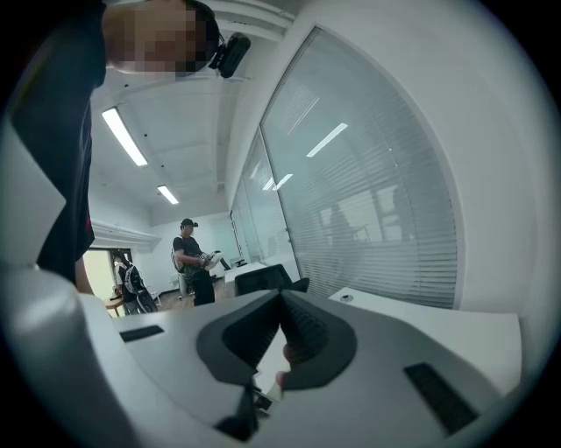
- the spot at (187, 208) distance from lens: 407cm.
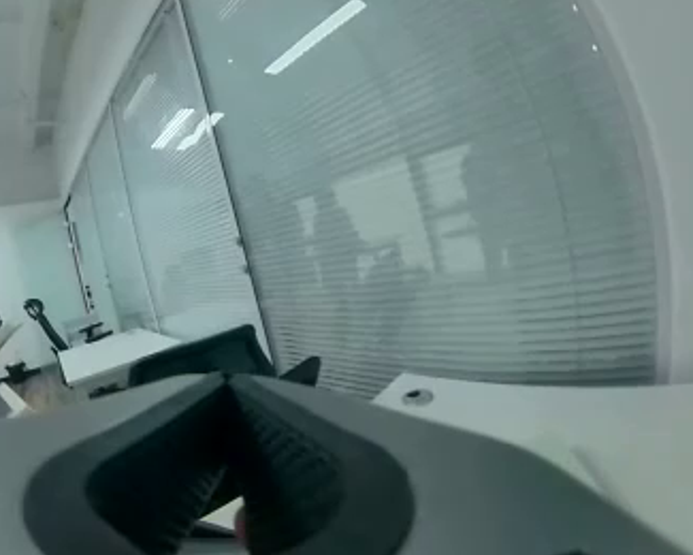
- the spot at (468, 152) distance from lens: 63cm.
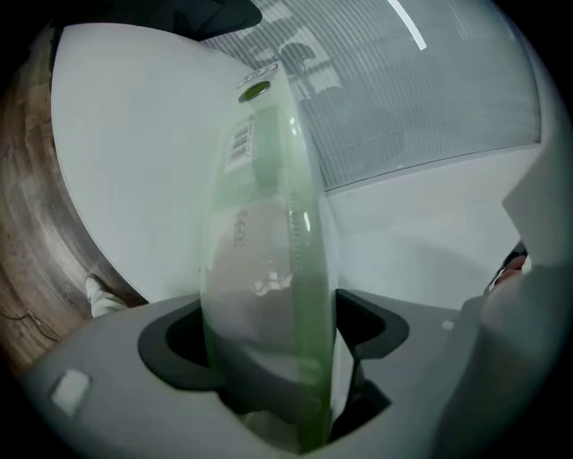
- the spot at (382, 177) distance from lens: 50cm.
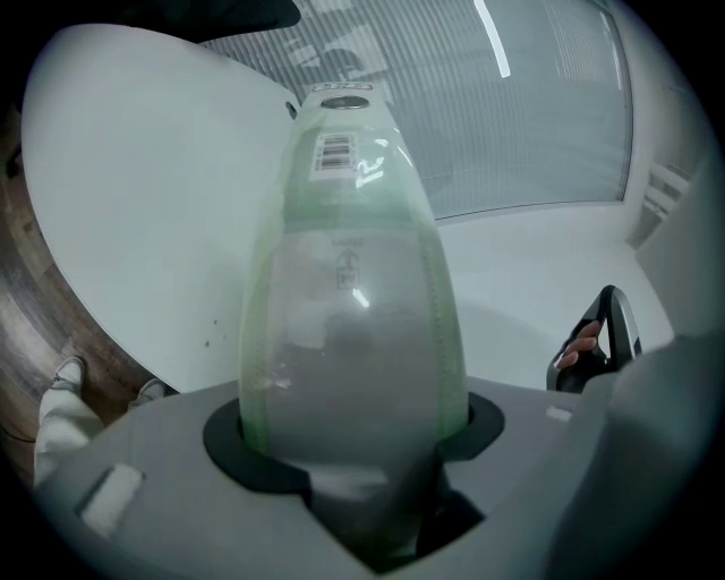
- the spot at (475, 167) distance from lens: 45cm.
